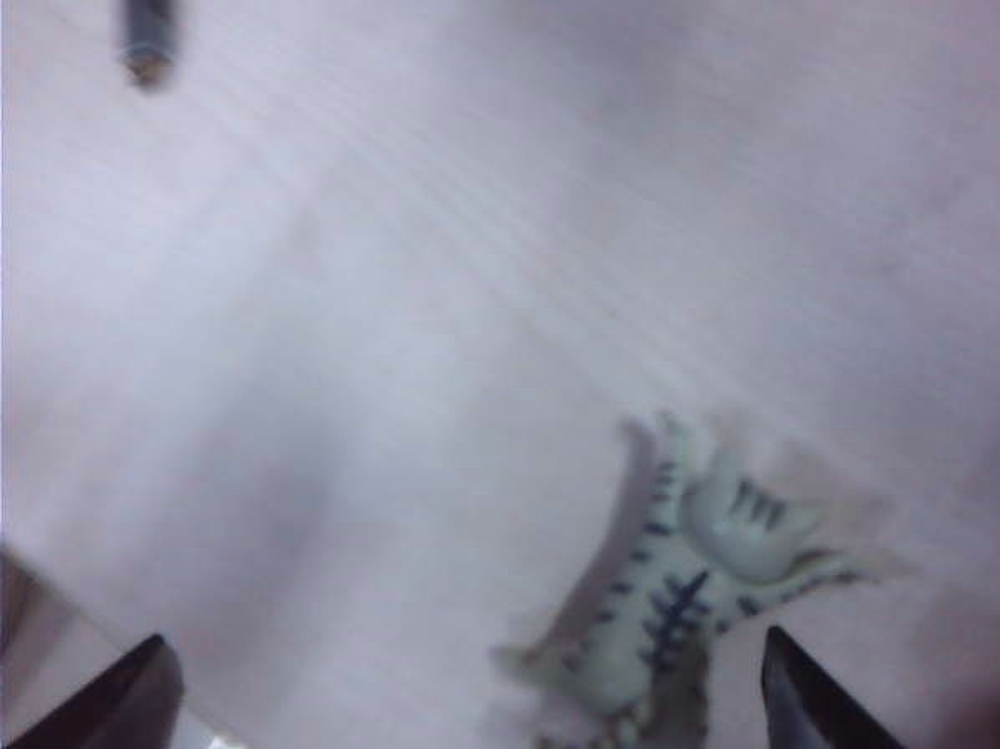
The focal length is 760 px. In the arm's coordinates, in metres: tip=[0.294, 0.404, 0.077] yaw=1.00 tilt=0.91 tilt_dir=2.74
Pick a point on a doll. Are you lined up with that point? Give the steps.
Doll: pixel (686, 591)
Spot straight below the gripper: (543, 636)
Error right in the image ≈ 0.026 m
Error up in the image ≈ 0.007 m
Image right, in the arm's axes = (cos(yaw), sin(yaw)) = (cos(1.00), sin(1.00)) = (0.540, 0.841)
Image up, in the arm's axes = (-sin(yaw), cos(yaw)) = (-0.841, 0.540)
Move = error right × image right + error up × image up = 0.026 × (0.540, 0.841) + 0.007 × (-0.841, 0.540) = (0.008, 0.026) m
Goal = tip + move = (0.294, 0.404) + (0.008, 0.026) = (0.302, 0.430) m
Length of the move = √(0.008² + 0.026²) = 0.027 m
Lined up (within 0.02 m)? 0.027 ≥ 0.02, so no
